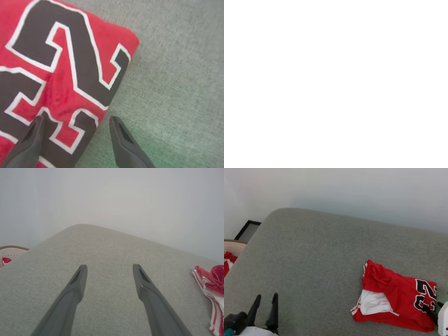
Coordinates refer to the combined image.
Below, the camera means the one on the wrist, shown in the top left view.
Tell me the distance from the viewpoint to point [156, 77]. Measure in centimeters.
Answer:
about 12.5 cm
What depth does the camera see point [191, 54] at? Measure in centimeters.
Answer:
about 13.4 cm
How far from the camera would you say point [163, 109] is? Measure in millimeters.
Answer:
about 119 mm
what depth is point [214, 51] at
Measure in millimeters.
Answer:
about 137 mm
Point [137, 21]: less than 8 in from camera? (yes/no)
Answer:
yes
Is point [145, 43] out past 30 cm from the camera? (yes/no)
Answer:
no
